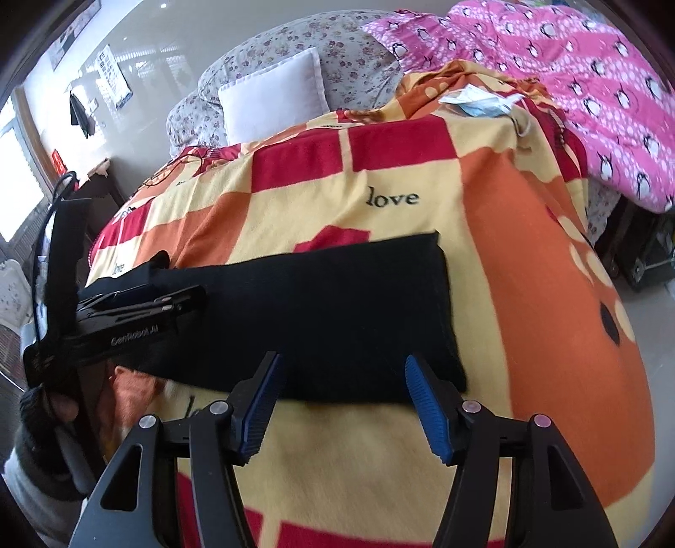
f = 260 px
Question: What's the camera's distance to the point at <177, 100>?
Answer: The depth at the point at <177, 100> is 92.6 cm.

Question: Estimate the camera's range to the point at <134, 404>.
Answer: Measured from the camera, the point at <134, 404> is 15.9 cm away.

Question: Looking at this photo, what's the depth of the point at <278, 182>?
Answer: The point at <278, 182> appears at a camera distance of 29.6 cm.

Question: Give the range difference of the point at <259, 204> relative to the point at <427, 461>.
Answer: Subtracting the depth of the point at <427, 461> from that of the point at <259, 204> gives 18.7 cm.

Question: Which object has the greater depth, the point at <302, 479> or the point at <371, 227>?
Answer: When the point at <302, 479> and the point at <371, 227> are compared by camera distance, the farther is the point at <371, 227>.

